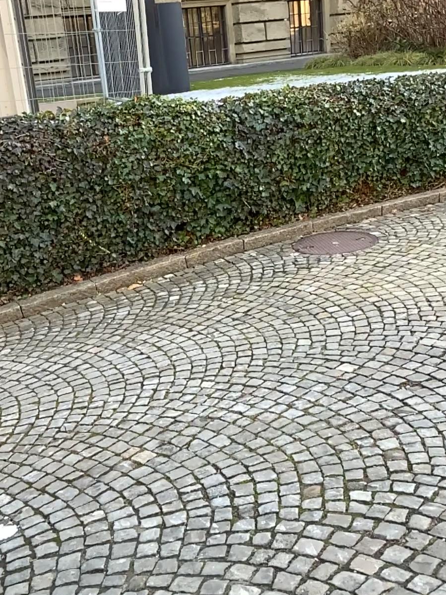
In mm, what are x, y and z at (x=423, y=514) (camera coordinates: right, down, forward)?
(737, 797, 2910)

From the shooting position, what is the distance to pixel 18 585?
2.88 meters

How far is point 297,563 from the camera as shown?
2.73m

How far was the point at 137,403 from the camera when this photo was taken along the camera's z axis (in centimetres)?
441

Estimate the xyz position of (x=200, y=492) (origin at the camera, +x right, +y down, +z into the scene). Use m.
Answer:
(-0.09, 0.82, 3.35)

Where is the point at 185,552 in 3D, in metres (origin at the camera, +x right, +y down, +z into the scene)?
(-0.14, 0.93, 2.91)

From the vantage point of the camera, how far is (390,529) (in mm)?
2844

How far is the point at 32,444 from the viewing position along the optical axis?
410 centimetres

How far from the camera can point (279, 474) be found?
3.39 meters

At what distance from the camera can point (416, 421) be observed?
3.70 metres

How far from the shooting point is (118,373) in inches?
192

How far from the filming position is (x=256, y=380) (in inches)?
176
